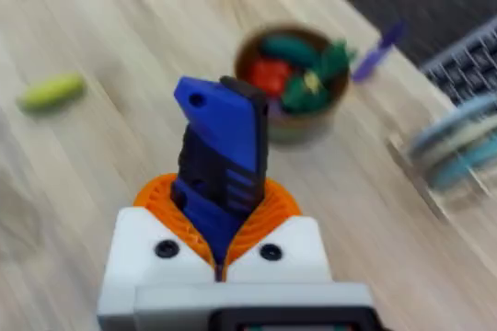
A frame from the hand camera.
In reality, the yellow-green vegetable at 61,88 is 1.4 in wide.
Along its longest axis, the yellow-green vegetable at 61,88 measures 3.5 in.
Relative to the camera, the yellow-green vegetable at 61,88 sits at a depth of 18.5 in.
